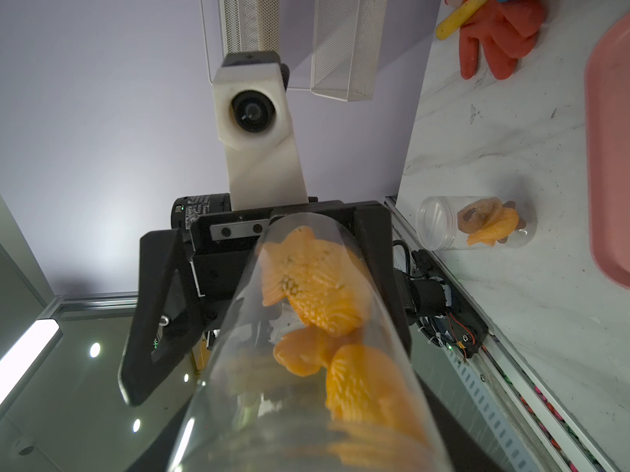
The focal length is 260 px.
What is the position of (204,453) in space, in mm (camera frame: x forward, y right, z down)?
(50, -21, 38)

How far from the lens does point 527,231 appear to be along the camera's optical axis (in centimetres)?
33.9

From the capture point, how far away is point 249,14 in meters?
0.375

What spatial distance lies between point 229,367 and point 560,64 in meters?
0.422

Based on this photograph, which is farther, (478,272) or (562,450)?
(478,272)

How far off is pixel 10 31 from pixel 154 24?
249mm

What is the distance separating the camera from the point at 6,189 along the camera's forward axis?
22.96 inches

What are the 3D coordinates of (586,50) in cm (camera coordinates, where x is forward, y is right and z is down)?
(26.9, 27.4, -17.4)

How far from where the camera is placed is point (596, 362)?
27.3cm

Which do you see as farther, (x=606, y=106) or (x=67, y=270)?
(x=67, y=270)

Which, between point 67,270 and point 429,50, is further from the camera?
point 67,270

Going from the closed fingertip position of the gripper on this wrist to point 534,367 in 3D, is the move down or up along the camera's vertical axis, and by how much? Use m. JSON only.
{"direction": "down", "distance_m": 0.103}

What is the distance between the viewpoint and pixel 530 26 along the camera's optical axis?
1.002 ft

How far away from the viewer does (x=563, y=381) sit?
305 millimetres

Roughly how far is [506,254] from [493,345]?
0.429 feet

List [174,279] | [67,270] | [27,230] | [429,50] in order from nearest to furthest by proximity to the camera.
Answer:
[174,279]
[429,50]
[27,230]
[67,270]

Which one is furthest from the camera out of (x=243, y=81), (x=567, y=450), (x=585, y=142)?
(x=567, y=450)

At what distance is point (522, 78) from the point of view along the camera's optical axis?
0.336 meters

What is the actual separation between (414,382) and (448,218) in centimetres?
28.2

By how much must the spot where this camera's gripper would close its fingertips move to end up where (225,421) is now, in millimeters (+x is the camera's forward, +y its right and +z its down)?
(-43, -16, -14)

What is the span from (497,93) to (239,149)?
405 millimetres

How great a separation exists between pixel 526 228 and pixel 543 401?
196mm

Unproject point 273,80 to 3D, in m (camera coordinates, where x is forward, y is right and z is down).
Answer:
(0.120, -0.019, -0.067)

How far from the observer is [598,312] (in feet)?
0.887

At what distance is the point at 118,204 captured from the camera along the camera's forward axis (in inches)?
24.96

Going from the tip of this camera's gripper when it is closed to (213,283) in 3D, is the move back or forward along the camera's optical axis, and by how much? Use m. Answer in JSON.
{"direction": "forward", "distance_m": 0.077}

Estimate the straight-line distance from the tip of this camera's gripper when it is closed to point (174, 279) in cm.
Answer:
9.1
